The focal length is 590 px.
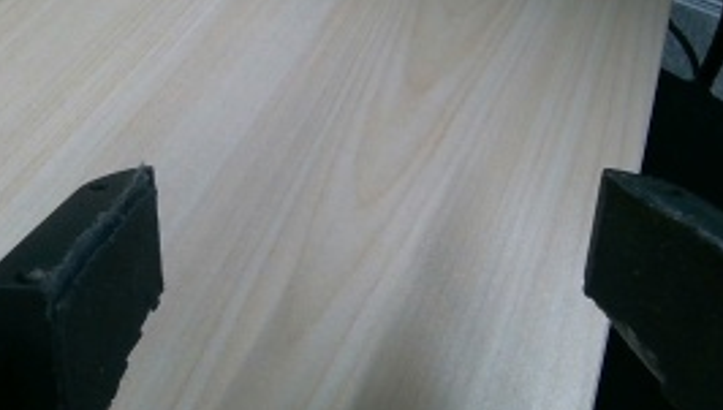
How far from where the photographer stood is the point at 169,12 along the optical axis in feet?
0.591

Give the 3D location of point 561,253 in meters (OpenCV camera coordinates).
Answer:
(0.052, 0.013, 0.159)

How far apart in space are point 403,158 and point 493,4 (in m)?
0.074

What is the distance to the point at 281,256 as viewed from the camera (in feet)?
0.484

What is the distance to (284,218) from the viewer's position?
0.152 meters

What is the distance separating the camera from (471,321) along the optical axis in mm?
147

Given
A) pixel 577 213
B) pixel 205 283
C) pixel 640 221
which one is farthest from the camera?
pixel 577 213

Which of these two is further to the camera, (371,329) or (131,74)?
(131,74)

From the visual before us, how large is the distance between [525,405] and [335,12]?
12.8 cm

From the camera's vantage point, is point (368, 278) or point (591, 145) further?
point (591, 145)

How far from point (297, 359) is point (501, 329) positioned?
0.163 feet

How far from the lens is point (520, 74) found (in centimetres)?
18.8

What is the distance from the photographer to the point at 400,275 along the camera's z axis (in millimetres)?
150

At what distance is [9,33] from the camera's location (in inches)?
6.61

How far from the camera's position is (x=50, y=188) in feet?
0.482

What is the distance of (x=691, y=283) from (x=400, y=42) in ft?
0.422

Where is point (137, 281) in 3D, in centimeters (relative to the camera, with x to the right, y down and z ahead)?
(-3.3, 1.1, 8.6)

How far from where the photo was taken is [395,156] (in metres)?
0.166

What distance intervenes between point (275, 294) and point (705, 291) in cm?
9.2

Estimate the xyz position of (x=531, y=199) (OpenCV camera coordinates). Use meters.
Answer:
(0.046, -0.002, 0.166)

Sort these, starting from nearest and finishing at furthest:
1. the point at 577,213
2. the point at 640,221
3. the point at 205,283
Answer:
the point at 640,221 → the point at 205,283 → the point at 577,213

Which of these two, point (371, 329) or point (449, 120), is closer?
point (371, 329)
